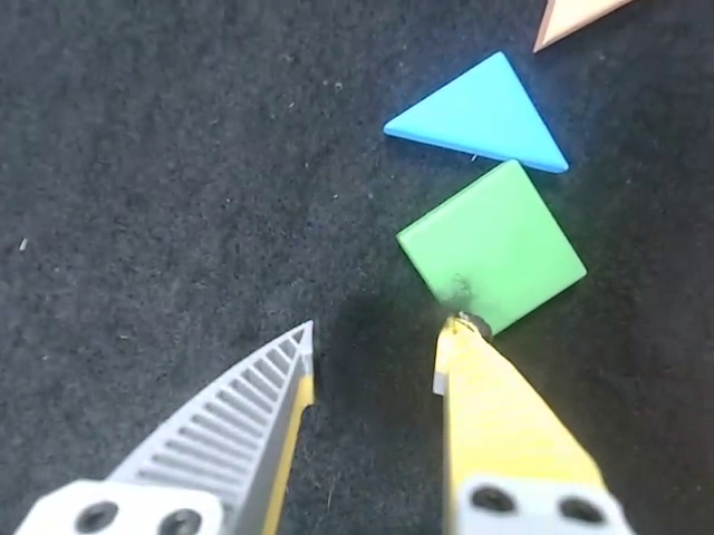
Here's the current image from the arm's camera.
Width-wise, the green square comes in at 3.5 cm.
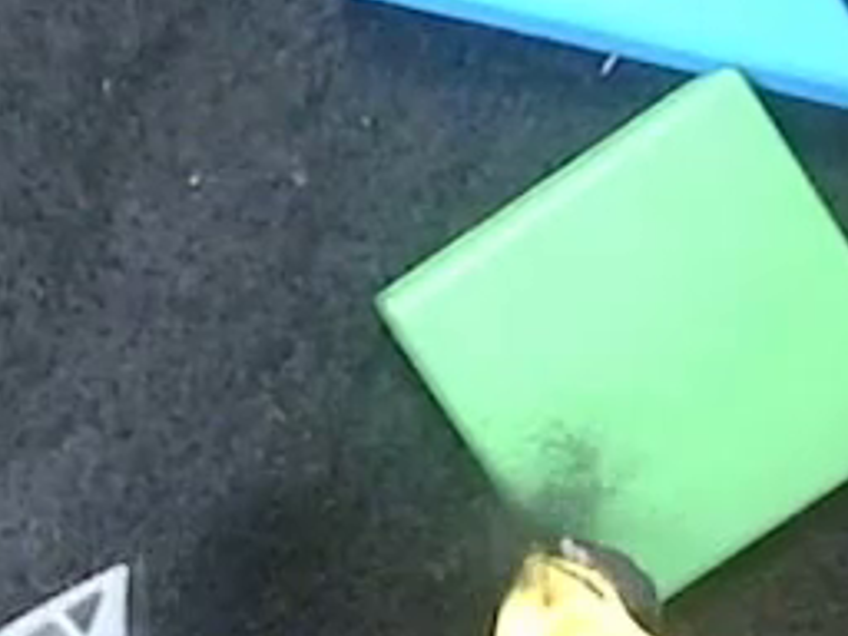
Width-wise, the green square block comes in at 3.5 cm.
